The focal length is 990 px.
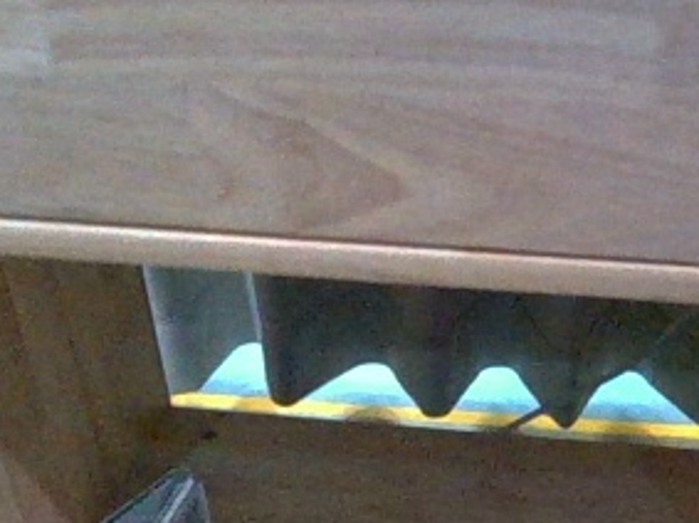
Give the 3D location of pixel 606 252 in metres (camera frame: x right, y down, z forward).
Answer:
(0.114, -0.004, 0.427)

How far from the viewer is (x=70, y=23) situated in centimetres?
43.1

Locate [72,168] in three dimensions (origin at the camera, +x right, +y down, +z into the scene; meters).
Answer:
(-0.123, -0.041, 0.471)

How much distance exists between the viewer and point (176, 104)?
0.439 metres

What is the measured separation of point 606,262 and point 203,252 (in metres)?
0.187

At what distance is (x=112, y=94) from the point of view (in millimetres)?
445

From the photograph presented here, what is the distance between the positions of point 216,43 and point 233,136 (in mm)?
42

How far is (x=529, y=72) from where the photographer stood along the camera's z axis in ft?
1.280

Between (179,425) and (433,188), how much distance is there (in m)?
0.607

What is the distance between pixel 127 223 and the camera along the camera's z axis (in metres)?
0.482

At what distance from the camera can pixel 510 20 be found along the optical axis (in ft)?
1.252

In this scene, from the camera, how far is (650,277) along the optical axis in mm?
426

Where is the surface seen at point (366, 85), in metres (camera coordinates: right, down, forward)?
(0.008, -0.072, 0.411)

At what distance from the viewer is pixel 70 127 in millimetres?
459

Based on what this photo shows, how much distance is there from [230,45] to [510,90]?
0.377 ft

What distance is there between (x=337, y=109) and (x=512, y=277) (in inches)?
4.23

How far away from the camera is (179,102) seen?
0.437m

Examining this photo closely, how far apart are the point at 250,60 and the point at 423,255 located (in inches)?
4.41
